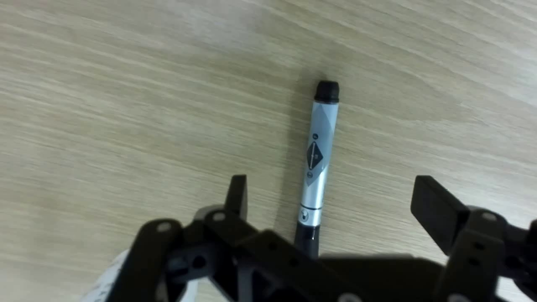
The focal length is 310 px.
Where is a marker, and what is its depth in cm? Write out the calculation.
Position in the image: (327, 95)
Edges: (305, 167), (328, 170)
Apparent size = √((328 - 305)² + (170 - 167)²) = 23 px
Actual size ≈ 1.5 cm
Distance from the camera = focal length × actual size / apparent size = 310 × 1.5 / 23 = 20.2 cm
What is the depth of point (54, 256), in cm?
22.8
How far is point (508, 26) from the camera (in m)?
0.193
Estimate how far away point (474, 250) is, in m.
0.090
